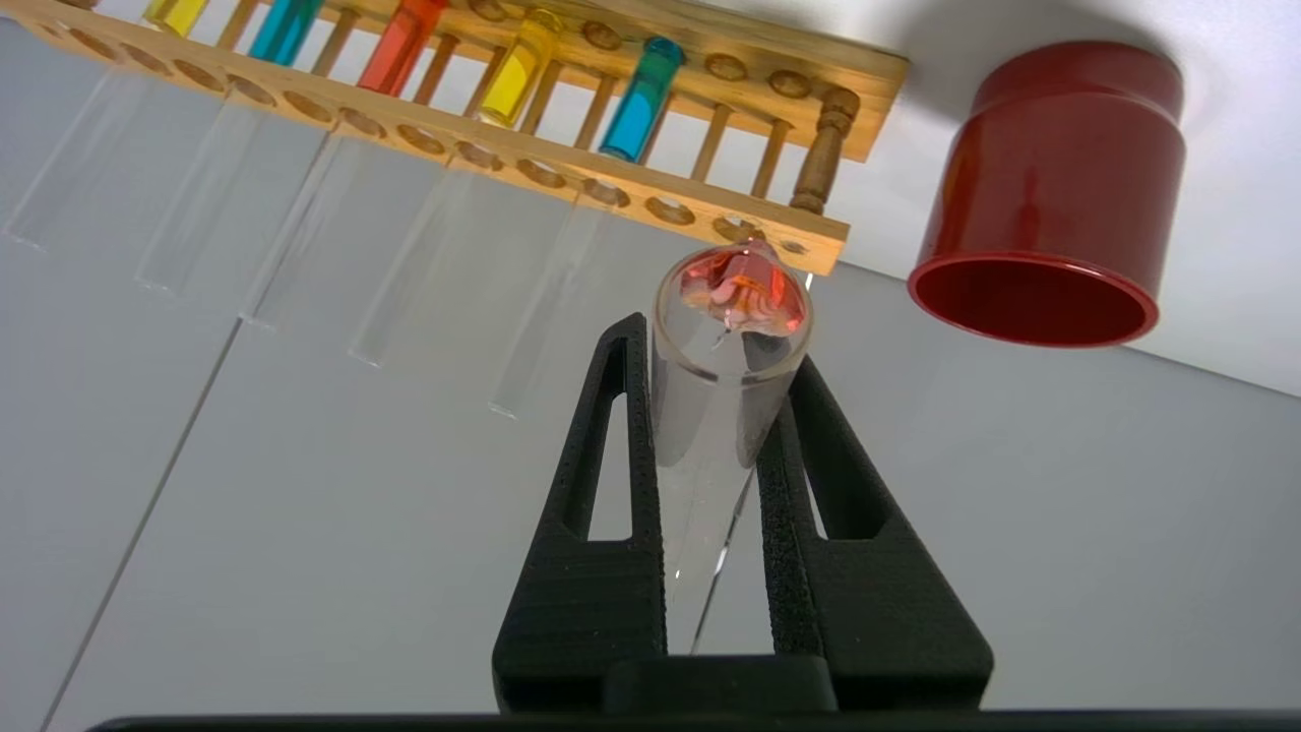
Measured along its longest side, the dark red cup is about 114 mm.
